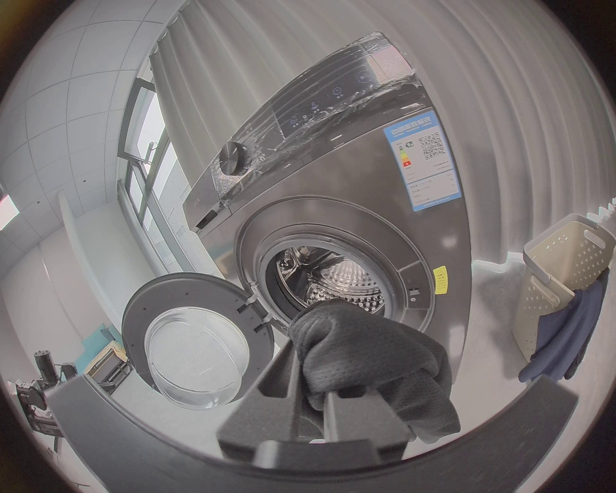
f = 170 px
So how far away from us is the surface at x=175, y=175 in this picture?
approximately 1.507m

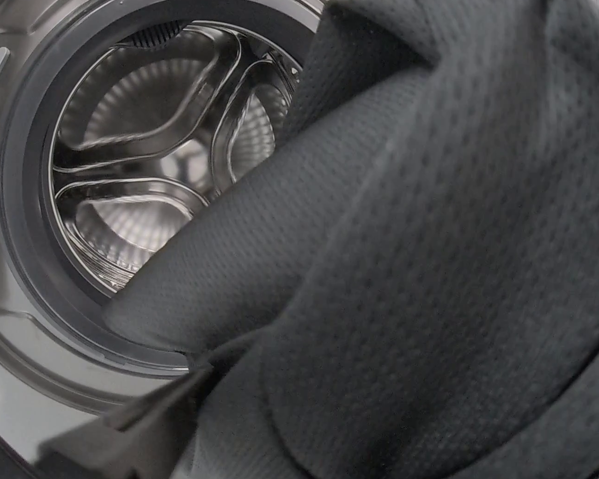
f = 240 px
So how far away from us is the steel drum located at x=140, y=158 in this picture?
approximately 0.338m

